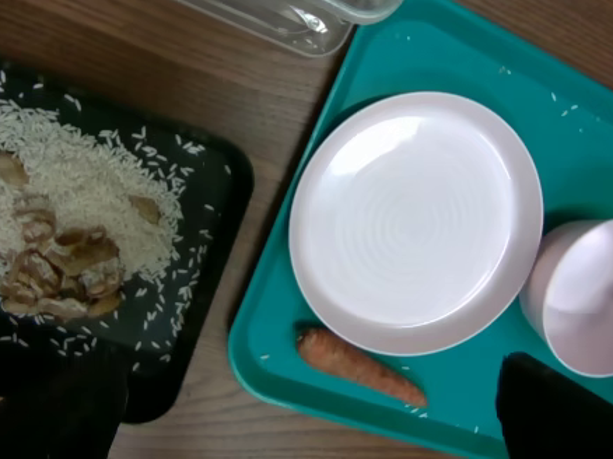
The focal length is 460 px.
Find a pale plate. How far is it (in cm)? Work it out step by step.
Pixel: (416, 213)
Edges: (416, 93), (416, 354)
Span in the image = 354 - 93 = 261 px
Real span ~ 19.0 cm
Depth = focal length * real span / span in the image = 460 * 19.0 / 261 = 33.5 cm
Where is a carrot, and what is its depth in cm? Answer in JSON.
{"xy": [329, 354], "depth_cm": 31.2}
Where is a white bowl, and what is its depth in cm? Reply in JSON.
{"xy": [609, 270], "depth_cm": 35.1}
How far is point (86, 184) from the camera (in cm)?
28.0
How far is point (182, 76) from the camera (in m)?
0.287
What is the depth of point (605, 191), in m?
0.360
